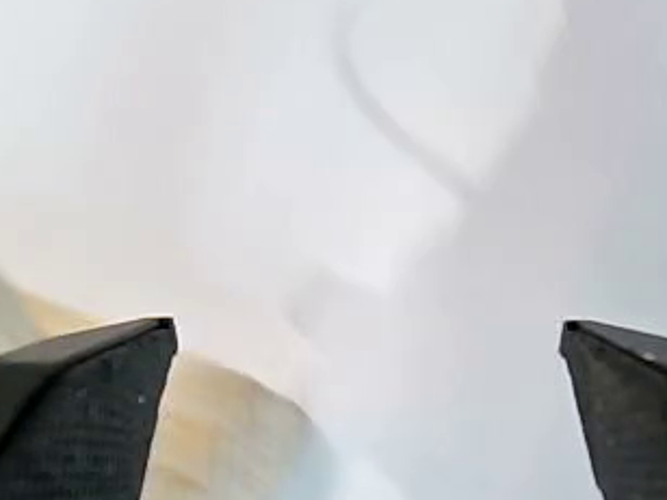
The surface at x=592, y=388 has a depth from the camera of 0.09 metres.
The surface at x=648, y=237 has a depth from the camera of 0.14 metres.
The surface at x=349, y=76 has a depth from the camera of 0.20 metres.
The surface at x=427, y=278 has a depth from the camera of 0.16 metres.
The surface at x=466, y=301 has a depth from the camera of 0.15 metres.
